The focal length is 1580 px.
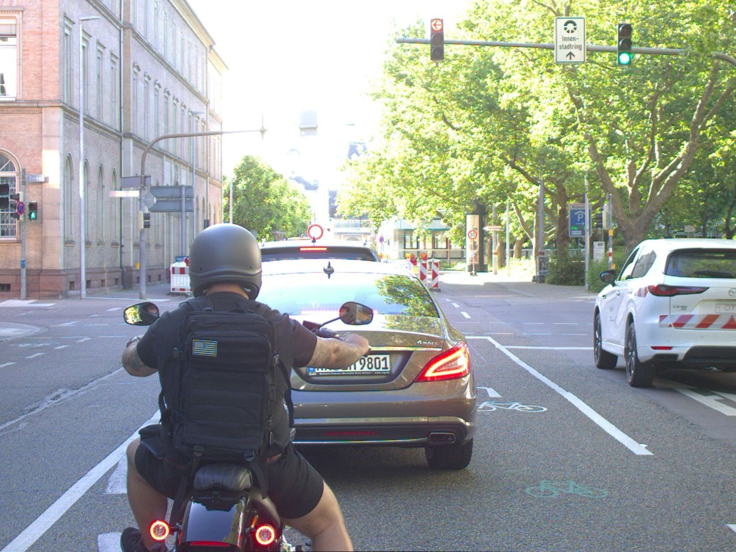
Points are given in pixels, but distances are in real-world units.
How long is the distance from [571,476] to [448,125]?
6719 centimetres

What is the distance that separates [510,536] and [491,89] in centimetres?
6241

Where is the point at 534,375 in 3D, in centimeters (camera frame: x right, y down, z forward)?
(202, 121, 1919)

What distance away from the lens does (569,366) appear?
20.9m

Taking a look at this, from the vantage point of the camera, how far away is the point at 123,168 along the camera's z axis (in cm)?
5785

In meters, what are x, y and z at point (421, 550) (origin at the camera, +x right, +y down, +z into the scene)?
(0.27, 1.39, 8.06)

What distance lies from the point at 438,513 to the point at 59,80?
4097cm

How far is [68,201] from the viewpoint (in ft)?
159

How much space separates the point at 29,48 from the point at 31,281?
23.5 feet

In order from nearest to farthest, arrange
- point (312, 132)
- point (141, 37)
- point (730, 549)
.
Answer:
1. point (730, 549)
2. point (312, 132)
3. point (141, 37)

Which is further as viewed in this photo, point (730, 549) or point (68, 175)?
point (68, 175)

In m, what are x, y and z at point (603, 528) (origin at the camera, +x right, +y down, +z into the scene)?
(1.29, 1.38, 8.65)

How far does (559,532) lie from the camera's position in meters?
8.54

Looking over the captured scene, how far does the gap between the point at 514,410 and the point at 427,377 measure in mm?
5301

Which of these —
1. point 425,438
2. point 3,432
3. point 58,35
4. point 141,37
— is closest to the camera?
point 425,438

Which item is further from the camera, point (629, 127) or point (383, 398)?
point (629, 127)

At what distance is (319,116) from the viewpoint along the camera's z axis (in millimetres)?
51902

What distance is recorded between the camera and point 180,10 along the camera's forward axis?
72143 mm

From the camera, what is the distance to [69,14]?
48227 millimetres

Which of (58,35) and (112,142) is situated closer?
(58,35)

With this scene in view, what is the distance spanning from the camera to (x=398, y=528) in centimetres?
862

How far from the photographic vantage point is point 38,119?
4829 centimetres

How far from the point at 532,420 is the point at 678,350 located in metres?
3.01
